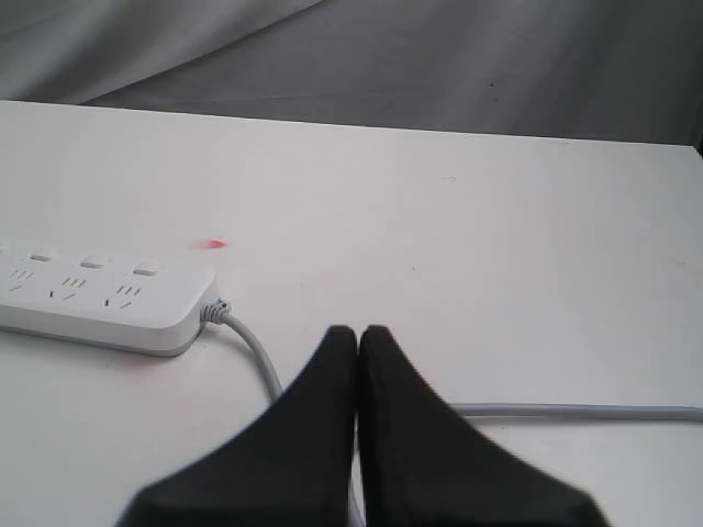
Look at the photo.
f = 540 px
Operator: Of the spot at (169,459) and the spot at (662,210), which is a longer way from the camera? Reply in plain English.
Robot: Of the two, the spot at (169,459) and the spot at (662,210), the farther is the spot at (662,210).
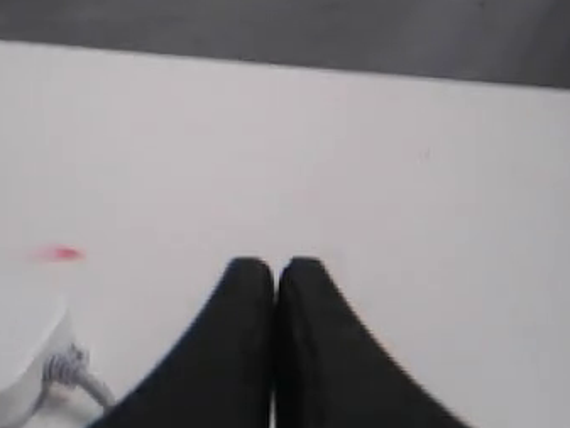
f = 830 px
Operator: Of the spot at (12,315) and the spot at (200,178), which is a longer way from the camera? Reply in plain English.
Robot: Of the two, the spot at (12,315) and the spot at (200,178), the farther is the spot at (200,178).
